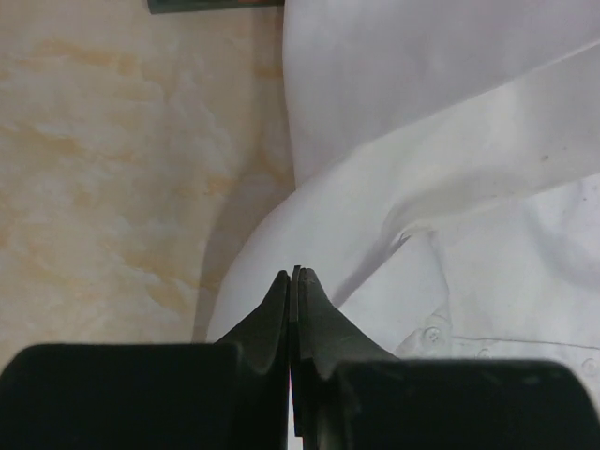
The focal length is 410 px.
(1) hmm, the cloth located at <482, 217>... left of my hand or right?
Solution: right
